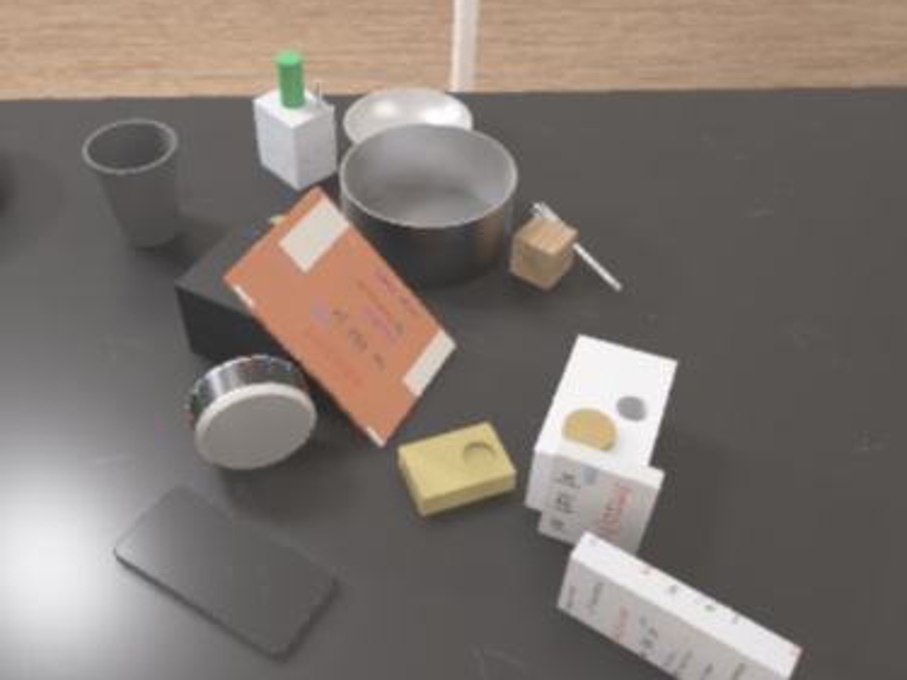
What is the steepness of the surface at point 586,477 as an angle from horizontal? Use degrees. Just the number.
89
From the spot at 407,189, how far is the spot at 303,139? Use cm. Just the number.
11.0
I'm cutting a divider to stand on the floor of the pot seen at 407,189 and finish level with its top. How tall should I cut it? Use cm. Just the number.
6.7
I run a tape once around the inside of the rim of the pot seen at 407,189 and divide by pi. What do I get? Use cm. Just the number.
14.9
